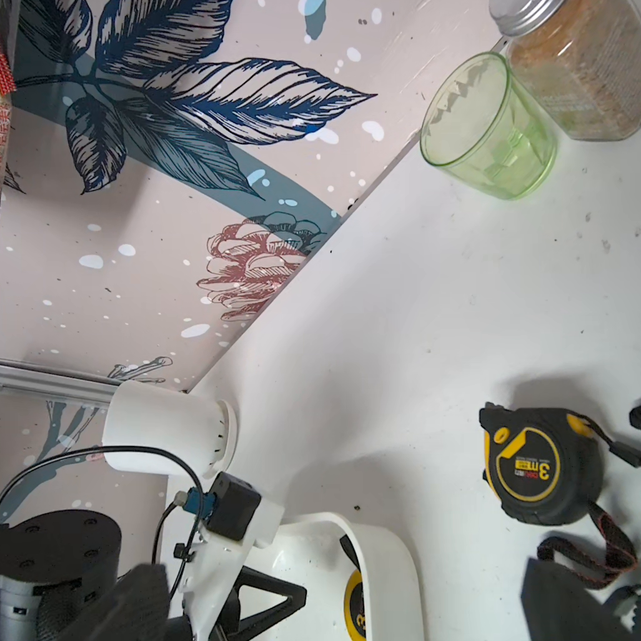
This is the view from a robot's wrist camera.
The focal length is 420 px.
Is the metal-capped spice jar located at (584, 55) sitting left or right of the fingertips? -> right
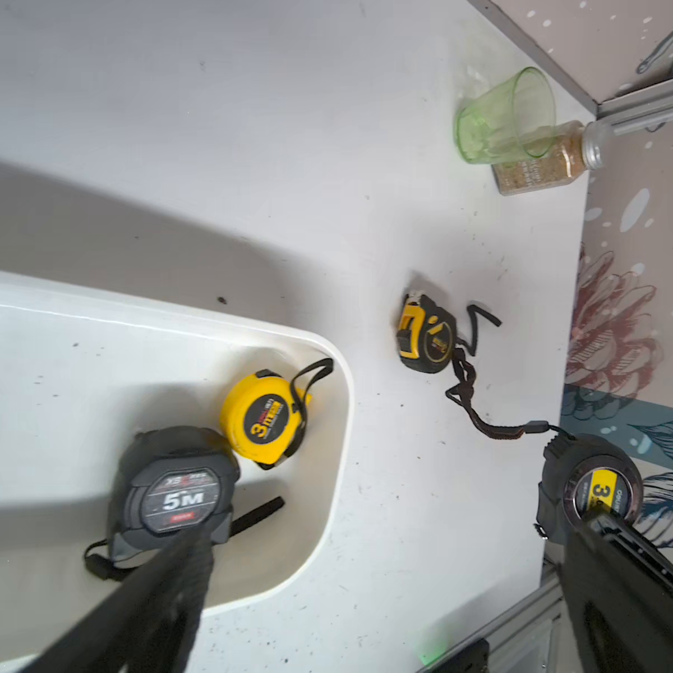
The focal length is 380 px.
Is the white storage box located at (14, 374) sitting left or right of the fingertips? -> left
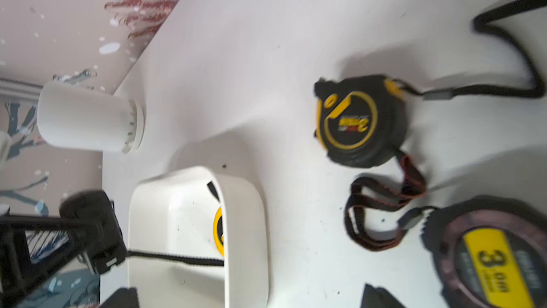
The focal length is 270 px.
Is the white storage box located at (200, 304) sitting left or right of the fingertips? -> left
